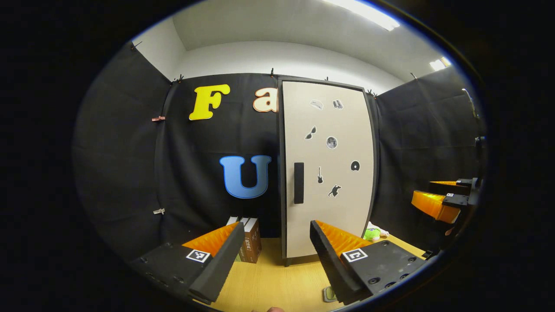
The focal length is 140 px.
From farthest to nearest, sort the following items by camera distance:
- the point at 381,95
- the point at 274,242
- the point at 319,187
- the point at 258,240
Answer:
1. the point at 381,95
2. the point at 274,242
3. the point at 258,240
4. the point at 319,187

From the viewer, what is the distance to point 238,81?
0.859 meters

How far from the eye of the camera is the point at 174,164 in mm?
727

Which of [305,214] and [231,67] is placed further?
[231,67]

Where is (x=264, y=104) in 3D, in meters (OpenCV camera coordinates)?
(-0.084, -0.421, 0.881)

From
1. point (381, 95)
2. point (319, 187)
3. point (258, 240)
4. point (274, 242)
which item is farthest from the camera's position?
point (381, 95)

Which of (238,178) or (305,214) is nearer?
(305,214)

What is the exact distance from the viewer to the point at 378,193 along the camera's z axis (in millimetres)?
917

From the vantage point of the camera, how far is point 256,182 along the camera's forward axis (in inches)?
33.97

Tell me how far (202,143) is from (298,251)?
2.873 feet

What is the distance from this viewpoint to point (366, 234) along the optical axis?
0.607 metres

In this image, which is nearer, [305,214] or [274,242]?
[305,214]

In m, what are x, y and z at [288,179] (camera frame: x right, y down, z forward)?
(0.039, 0.079, 0.447)

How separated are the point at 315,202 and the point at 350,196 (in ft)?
0.463

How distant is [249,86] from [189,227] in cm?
124.7

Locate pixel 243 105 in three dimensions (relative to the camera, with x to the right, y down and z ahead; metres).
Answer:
(-0.228, -0.409, 0.863)

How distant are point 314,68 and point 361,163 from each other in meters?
1.021

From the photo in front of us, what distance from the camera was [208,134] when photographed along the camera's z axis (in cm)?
81.1

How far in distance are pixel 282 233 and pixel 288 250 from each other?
0.115 metres

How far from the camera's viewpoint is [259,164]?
0.868 metres

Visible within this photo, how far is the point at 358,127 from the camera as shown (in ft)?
1.468

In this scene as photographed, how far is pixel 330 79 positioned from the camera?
3.081 ft

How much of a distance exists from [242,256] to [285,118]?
0.740m
